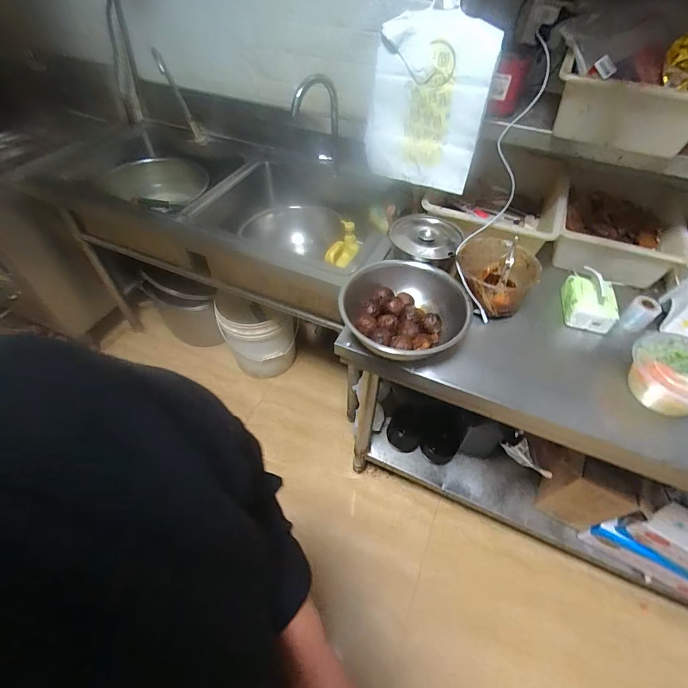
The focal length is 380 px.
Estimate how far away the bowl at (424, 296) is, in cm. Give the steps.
Endpoints: (338, 309), (472, 309)
Actual size ≈ 28.3 cm
Apparent size = 472 − 338 = 134 px
Distance from the camera = focal length × actual size ÷ apparent size = 380 × 28.3 ÷ 134 = 80.3 cm
